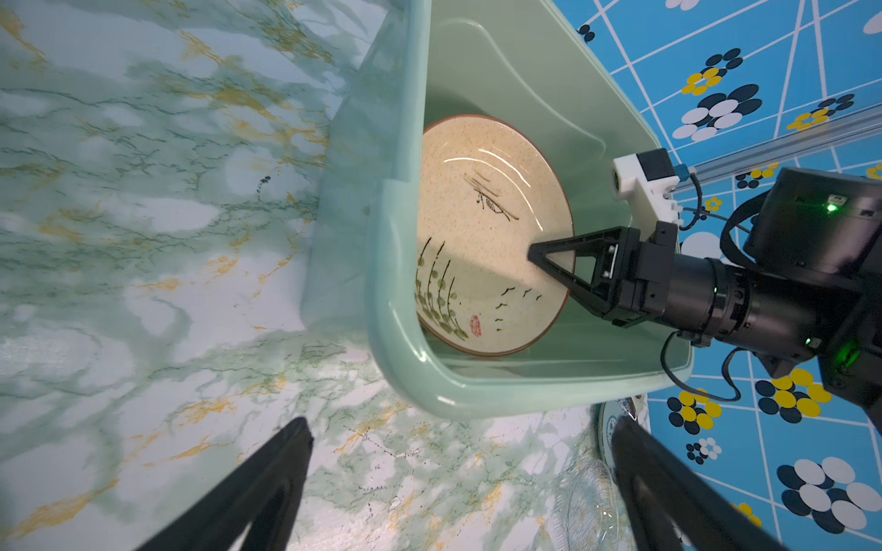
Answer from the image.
1. How far do you have to raise or lower the gripper, in its own frame, to point straight at the pale green plastic bin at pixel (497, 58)?
4.3 inches up.
2. Determine the lateral and vertical displacement of the end effector required to align it with the beige plate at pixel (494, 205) in the end effector's frame.
1.4 inches to the right and 0.0 inches up.
3. What is the remaining forward travel for the fingers to reach the pale green plastic bin?
8.9 inches.
4. How far in front of the tool tip does the beige plate sit along the gripper's pointing direction, ignoring sideways offset?
8.2 inches.
